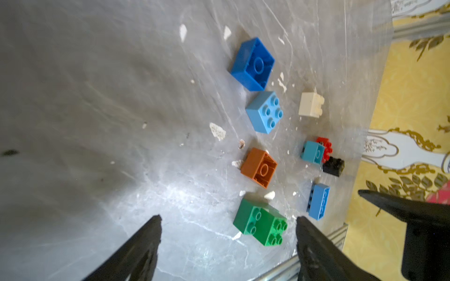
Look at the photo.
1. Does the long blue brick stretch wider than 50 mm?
Nope
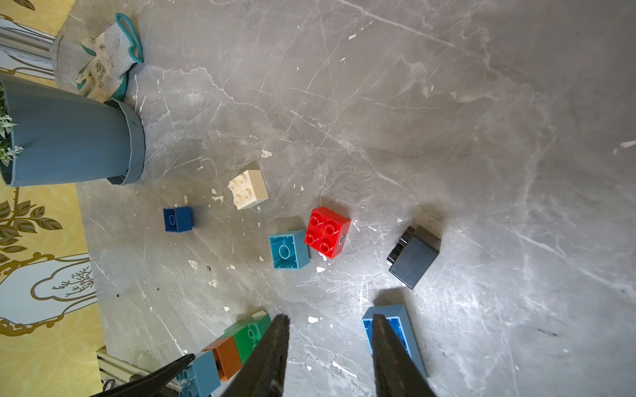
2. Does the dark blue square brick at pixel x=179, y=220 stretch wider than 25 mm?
Yep
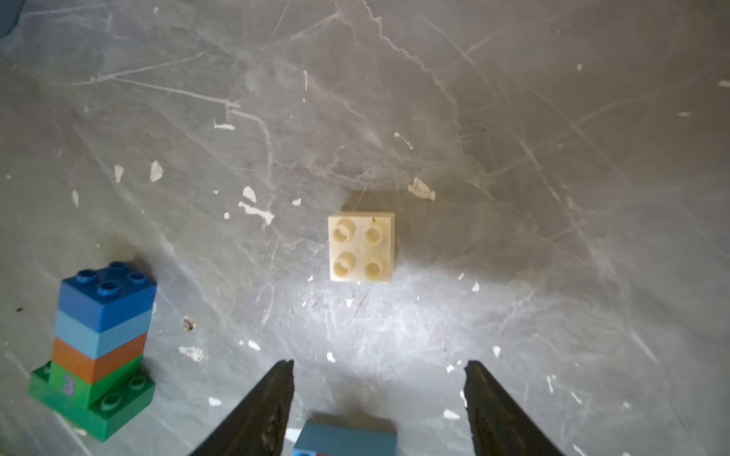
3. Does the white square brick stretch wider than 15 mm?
Yep
